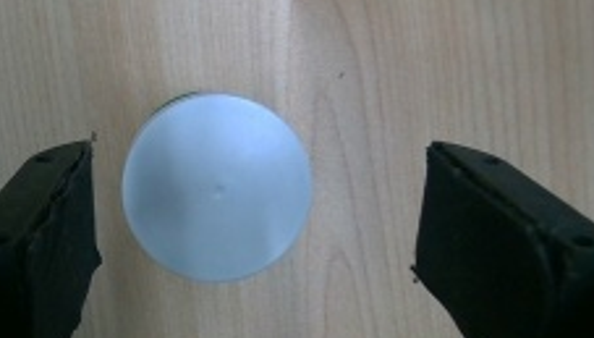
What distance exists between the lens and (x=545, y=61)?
190 millimetres

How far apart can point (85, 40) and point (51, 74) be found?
1.4 cm

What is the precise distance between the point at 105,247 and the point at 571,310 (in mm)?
129

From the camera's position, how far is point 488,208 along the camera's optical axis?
87 millimetres

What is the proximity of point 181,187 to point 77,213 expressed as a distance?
0.032 m

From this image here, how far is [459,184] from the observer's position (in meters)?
0.094

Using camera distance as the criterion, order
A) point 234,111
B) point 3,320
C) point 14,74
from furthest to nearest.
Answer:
point 14,74 → point 234,111 → point 3,320

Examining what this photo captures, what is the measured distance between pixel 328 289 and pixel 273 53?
2.98 inches

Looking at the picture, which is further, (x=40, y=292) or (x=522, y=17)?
(x=522, y=17)

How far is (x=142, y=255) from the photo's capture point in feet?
0.559

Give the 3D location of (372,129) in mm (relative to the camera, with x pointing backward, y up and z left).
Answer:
(-181, 12, -22)

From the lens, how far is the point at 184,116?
11.6 centimetres

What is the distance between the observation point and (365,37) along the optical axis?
6.93 inches

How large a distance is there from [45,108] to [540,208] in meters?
0.132

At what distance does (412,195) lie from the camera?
7.34 inches

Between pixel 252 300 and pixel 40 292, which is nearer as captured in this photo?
pixel 40 292

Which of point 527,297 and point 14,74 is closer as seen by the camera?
point 527,297

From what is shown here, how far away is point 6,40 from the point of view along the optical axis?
0.153m

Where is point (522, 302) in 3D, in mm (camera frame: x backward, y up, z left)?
(-81, -17, -29)

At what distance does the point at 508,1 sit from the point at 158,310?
0.144 metres

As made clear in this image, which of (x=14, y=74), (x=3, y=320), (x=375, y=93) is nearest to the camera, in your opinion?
(x=3, y=320)

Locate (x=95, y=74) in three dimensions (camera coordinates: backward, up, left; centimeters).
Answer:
(-16.0, 2.8, 5.9)

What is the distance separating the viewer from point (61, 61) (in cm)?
15.7
